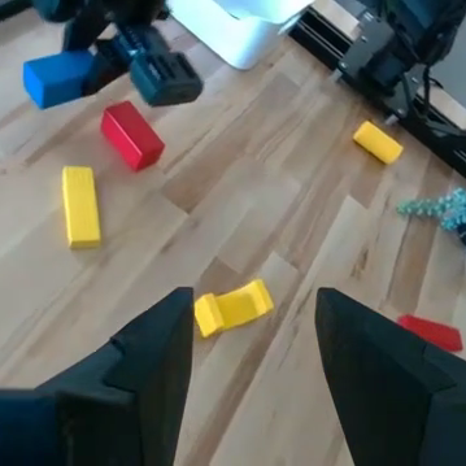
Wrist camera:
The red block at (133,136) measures 39 mm across.
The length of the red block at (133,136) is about 65 mm.
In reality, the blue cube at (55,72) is 54 mm wide.
